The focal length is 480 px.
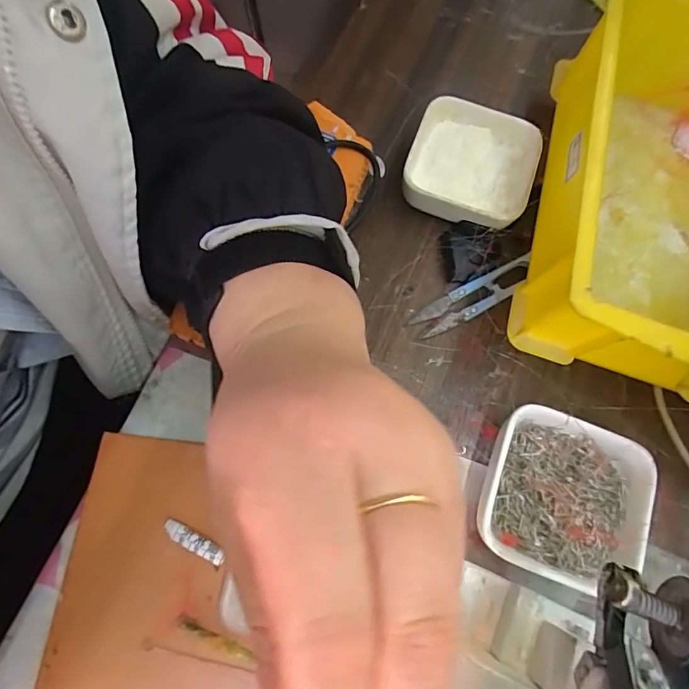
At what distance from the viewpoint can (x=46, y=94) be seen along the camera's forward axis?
179 mm

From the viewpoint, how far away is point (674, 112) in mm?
345

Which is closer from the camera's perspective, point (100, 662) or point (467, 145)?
point (100, 662)

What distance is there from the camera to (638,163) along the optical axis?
1.094 ft

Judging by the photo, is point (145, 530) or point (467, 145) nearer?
point (145, 530)

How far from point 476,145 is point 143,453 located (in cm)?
29.5

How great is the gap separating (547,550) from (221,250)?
222mm

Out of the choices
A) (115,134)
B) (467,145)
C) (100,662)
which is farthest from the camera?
(467,145)

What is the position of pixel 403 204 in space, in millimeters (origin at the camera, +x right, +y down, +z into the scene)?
(41, -98, 329)

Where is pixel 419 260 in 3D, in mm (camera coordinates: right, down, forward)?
(51, -59, 326)

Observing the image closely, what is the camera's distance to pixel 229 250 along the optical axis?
0.681 feet

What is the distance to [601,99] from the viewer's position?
0.25 metres

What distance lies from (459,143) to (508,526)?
9.73 inches

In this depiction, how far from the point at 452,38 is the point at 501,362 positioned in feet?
0.92

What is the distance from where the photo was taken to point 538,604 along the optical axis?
240 mm

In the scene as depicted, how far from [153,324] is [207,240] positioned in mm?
134

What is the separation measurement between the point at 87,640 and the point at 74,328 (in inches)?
6.06

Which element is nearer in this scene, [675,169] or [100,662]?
[100,662]

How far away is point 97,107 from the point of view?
0.633 ft

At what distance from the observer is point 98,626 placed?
0.25m

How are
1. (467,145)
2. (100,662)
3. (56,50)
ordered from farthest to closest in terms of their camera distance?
(467,145) → (100,662) → (56,50)

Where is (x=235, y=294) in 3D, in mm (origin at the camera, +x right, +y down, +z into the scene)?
(-43, -20, 188)

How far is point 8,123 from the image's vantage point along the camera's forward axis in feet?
0.61
